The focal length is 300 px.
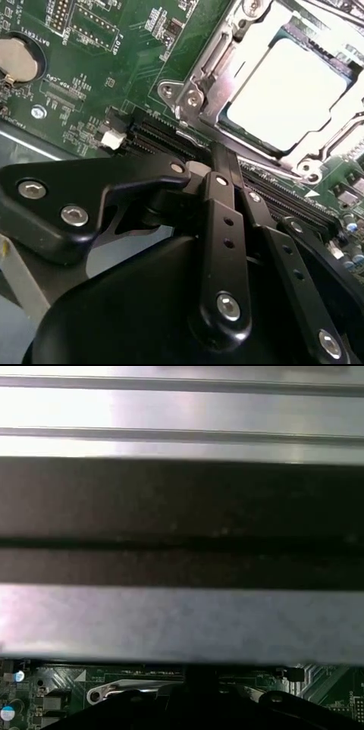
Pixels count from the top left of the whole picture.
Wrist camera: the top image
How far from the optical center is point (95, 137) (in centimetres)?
16.6

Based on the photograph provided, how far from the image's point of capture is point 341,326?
0.286ft

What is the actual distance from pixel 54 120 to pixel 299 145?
0.129 metres

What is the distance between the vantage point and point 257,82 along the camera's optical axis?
0.427ft

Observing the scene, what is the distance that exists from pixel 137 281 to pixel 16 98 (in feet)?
0.439

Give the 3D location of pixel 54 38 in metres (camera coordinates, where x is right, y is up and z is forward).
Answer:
(-0.057, 0.065, 0.137)

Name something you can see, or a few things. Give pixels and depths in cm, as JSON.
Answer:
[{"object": "socket", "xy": [288, 91], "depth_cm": 13.1}]

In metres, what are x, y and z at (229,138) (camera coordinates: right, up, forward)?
(0.025, 0.022, 0.153)

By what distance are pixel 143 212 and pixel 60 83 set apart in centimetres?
8.6

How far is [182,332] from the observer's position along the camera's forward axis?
0.061 metres

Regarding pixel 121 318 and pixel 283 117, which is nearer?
pixel 121 318

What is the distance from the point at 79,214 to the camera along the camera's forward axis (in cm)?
7.4

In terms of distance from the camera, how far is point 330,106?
135mm

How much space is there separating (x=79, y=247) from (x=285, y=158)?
117mm

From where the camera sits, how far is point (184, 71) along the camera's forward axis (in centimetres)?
13.9

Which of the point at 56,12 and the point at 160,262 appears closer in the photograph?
the point at 160,262

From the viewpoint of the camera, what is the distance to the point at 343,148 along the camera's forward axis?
6.06 inches

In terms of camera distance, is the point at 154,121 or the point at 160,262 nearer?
the point at 160,262
